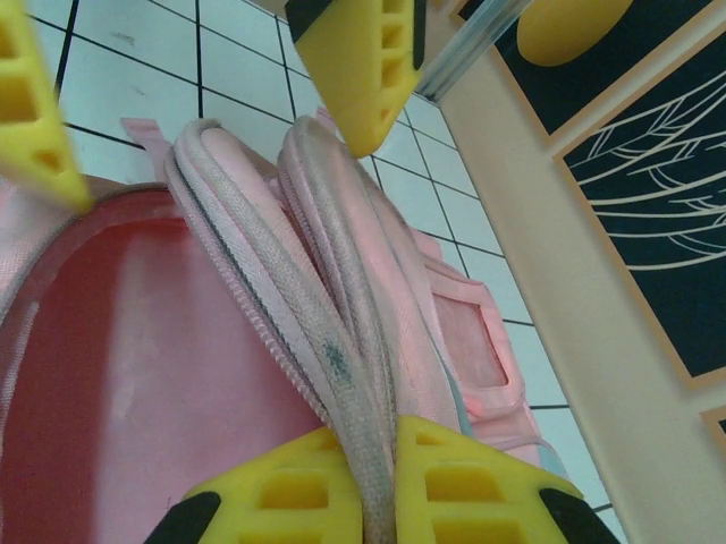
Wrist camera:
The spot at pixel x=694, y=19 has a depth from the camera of twenty inches.
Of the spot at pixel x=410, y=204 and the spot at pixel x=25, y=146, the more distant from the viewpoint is the spot at pixel x=410, y=204.
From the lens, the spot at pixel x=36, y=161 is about four inches away.
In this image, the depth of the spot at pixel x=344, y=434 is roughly three inches.
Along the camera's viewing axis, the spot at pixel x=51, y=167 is four inches out.
